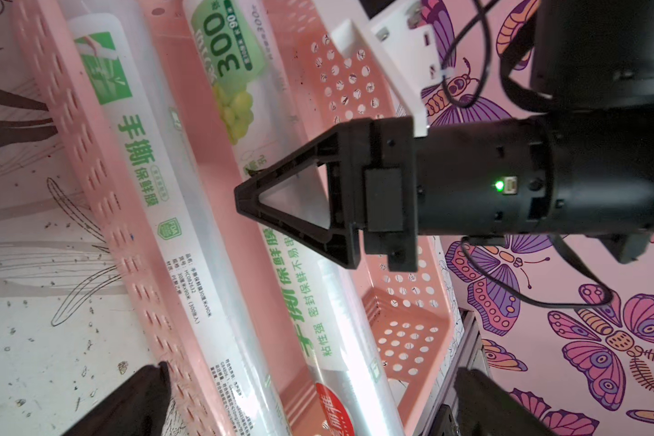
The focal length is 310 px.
Relative to where the gripper currently aims, the roll near (105, 17) lies 4.1 inches to the left and 4.0 inches up.
From the lens, the roll near (105, 17) is about 6.0 inches away.
